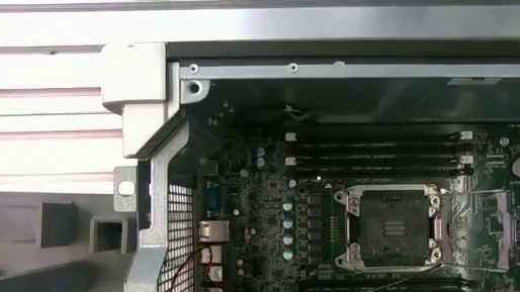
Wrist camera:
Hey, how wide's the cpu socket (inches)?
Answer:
3.4
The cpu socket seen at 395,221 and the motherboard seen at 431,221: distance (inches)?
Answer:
1.2
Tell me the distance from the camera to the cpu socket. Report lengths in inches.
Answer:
13.7
